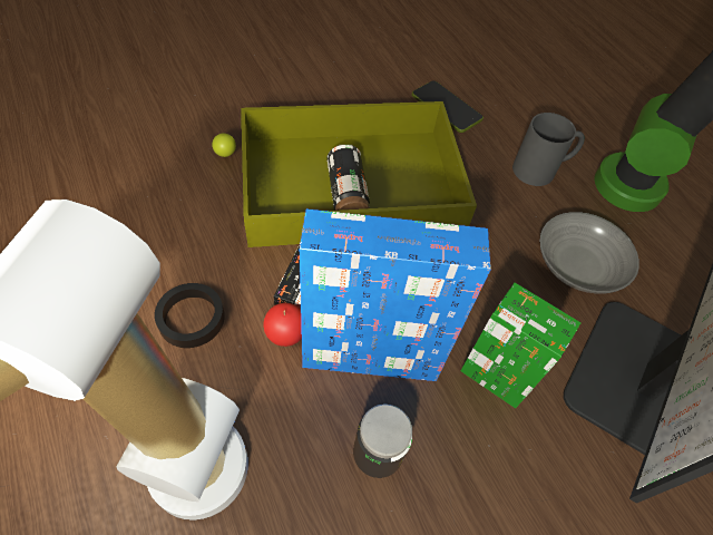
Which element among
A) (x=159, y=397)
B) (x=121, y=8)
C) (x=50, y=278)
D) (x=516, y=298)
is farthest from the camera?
(x=121, y=8)

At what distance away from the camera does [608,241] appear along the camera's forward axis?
0.968 metres

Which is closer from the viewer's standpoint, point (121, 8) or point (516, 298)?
point (516, 298)

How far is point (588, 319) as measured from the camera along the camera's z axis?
897mm

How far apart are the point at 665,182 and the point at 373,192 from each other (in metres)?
0.547

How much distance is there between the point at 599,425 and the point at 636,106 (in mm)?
761

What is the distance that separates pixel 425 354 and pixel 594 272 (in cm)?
38.6

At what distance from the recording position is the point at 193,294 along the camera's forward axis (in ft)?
2.829

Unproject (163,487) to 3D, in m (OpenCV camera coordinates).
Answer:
(-0.208, 0.237, 0.596)

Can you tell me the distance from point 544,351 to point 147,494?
529 millimetres

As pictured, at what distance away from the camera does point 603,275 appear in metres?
0.942

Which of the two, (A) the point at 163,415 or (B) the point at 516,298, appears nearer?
(A) the point at 163,415

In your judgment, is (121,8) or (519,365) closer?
(519,365)

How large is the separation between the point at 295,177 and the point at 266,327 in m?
0.335

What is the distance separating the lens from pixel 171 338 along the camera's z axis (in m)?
0.801

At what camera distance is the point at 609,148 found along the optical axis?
3.700 feet

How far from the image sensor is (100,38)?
3.975 ft

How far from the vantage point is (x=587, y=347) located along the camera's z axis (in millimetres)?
857

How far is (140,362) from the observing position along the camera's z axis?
435 millimetres

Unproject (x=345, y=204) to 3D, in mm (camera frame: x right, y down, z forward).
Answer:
(-18, -105, 921)

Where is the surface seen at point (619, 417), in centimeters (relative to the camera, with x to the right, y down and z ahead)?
(37.9, 21.6, 79.7)

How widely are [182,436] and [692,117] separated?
0.875 meters

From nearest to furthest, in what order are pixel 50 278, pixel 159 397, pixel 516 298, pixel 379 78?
pixel 50 278, pixel 159 397, pixel 516 298, pixel 379 78
